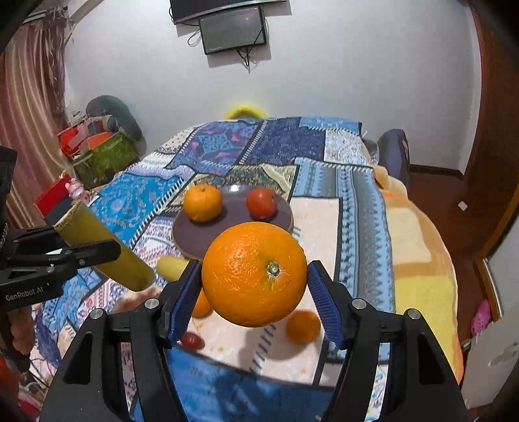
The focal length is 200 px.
> How much jaw opening does the large orange require?
6 centimetres
